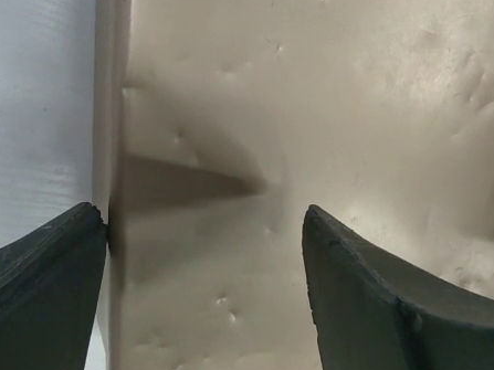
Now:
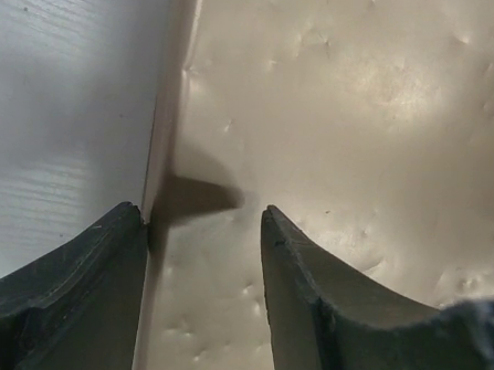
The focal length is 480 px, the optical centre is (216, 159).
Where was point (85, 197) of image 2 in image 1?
[15, 195]
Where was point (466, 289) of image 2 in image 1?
hidden
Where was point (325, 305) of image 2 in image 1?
on the gripper
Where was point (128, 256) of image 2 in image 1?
on the gripper
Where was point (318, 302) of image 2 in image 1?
on the gripper
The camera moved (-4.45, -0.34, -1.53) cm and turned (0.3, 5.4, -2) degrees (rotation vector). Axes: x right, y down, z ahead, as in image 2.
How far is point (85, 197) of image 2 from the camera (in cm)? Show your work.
Match in image 1: (15, 195)
Lens distortion: small
With the camera's turn undone = (15, 195) rotated by (-0.3, -5.4, 2) degrees = (-42, 191)
Parallax in x = -42 - 85 = -127 px
Pixels from centre = -42 - 216 = -258 px
Depth = (focal length * move right - pixels from centre * move ahead) / parallax = (480 * (-4.45) - (-258) * (-1.53)) / (-127) = (-2136 - 394.74) / (-127) = -2530.74 / (-127) = 19.9 cm
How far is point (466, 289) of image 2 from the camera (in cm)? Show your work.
Match in image 1: hidden, so can't triangulate
Depth by eye: about 20.7 cm
